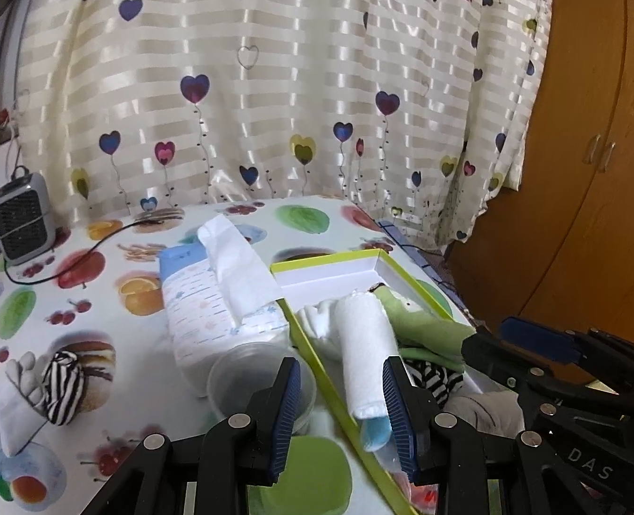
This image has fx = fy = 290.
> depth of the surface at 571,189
59.9 centimetres
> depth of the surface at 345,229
46.8 centimetres
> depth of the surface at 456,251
104.1 centimetres
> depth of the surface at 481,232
92.8 centimetres
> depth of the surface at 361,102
62.1 centimetres
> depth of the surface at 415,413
7.5 centimetres
